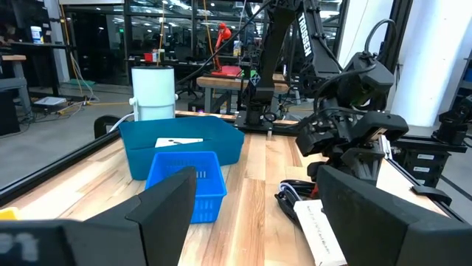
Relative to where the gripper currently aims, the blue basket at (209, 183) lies seven centimetres left and nineteen centimetres down.
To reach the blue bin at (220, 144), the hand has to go left.
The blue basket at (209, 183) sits forty-five centimetres from the camera.
